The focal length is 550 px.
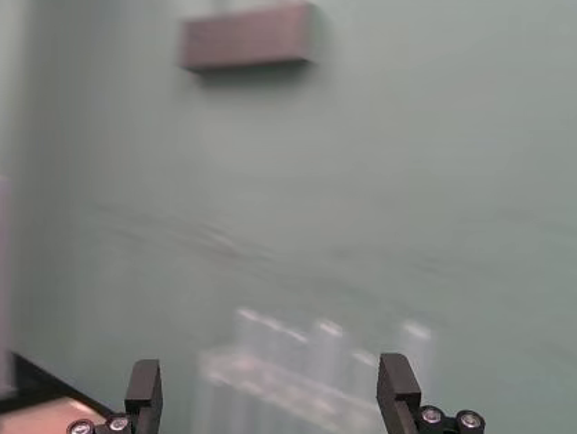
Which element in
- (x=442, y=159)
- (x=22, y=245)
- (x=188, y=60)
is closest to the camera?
(x=442, y=159)

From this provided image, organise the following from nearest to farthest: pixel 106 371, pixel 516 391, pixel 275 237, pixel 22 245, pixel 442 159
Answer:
pixel 516 391 → pixel 442 159 → pixel 275 237 → pixel 106 371 → pixel 22 245

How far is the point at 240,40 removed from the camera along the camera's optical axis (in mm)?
852

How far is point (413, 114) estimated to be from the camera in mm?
725

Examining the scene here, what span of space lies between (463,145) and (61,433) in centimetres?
55.0

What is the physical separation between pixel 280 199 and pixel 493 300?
1.100 feet

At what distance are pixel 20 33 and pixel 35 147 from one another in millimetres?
321

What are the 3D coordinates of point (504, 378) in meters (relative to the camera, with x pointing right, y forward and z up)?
(0.248, 0.663, -0.185)

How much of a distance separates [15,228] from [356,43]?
1024 millimetres

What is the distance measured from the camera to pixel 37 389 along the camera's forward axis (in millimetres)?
688

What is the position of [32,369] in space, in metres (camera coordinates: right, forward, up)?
(-0.362, 0.749, -0.217)

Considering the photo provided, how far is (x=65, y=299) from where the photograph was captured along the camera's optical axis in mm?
1208

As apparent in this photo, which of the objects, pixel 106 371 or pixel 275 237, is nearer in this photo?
pixel 275 237

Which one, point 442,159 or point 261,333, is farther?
point 442,159

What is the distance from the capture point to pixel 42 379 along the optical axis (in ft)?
2.371

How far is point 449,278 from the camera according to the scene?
700 mm

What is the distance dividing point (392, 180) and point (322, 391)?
0.463 metres

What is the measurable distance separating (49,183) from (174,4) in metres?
0.546

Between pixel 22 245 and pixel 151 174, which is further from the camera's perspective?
pixel 22 245

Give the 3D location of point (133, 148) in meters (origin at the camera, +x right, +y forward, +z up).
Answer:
(-0.312, 1.062, 0.137)

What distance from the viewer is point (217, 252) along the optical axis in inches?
36.60

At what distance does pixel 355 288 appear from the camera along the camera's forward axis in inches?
30.57

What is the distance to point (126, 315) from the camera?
1.077m
